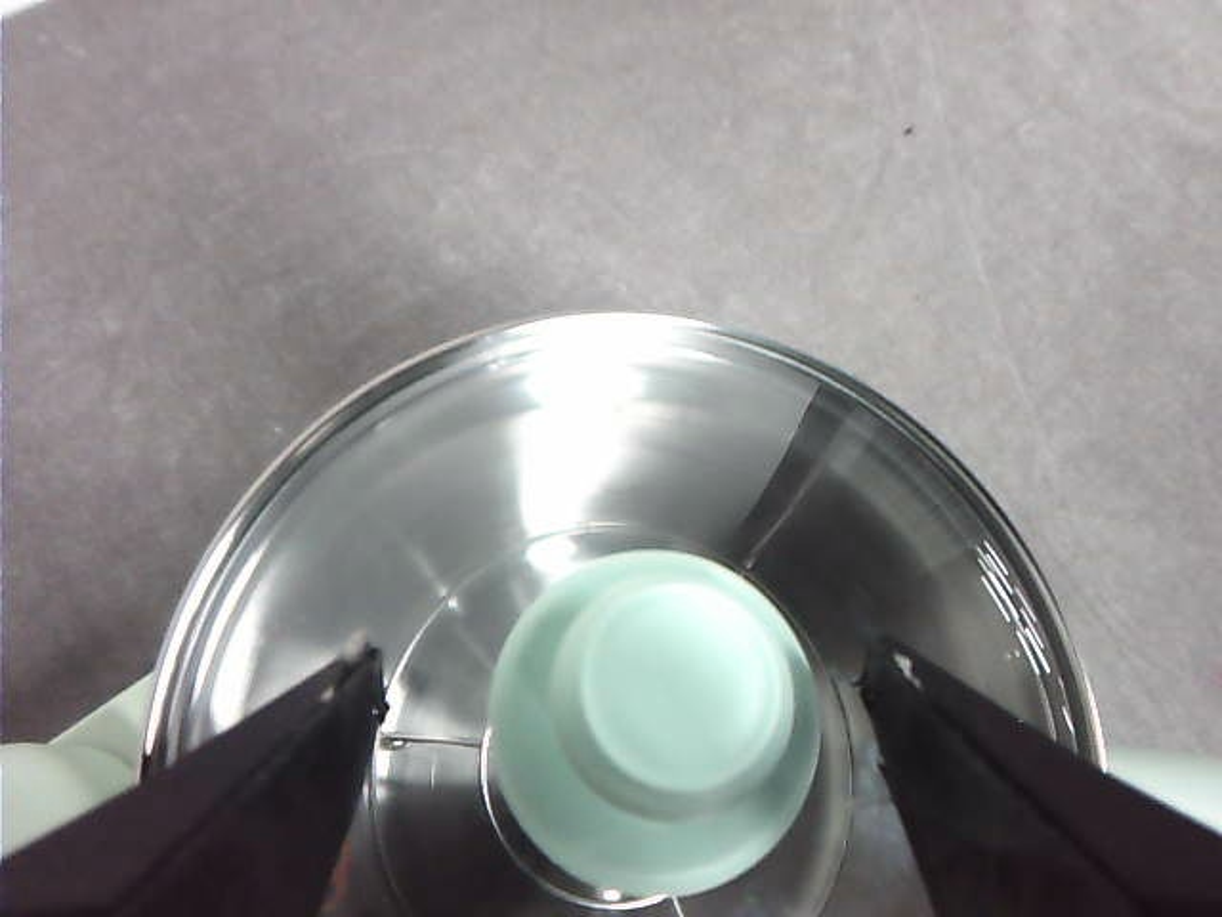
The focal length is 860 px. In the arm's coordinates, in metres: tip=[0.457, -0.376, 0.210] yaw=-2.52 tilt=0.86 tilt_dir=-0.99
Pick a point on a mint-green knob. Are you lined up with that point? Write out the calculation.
Mint-green knob: pixel (659, 705)
Going straight down, the gripper lands at: (632, 667)
Gap right in the picture ≈ 0.003 m
Gap up in the picture ≈ -0.008 m
Picture right, in the arm's axes = (cos(yaw), sin(yaw)) = (cos(-2.52), sin(-2.52)) = (-0.813, -0.582)
Picture up, in the arm's axes = (-sin(yaw), cos(yaw)) = (0.582, -0.813)
Move = gap right · picture right + gap up · picture up = 0.003 · (-0.813, -0.582) + (-0.008) · (0.582, -0.813) = (-0.007, 0.005) m
Target = tip + move = (0.457, -0.376) + (-0.007, 0.005) = (0.450, -0.371) m
Length of the move = √((-0.007)² + 0.005²) = 0.009 m
Lined up (within 0.02 m)? 0.009 < 0.02, so yes
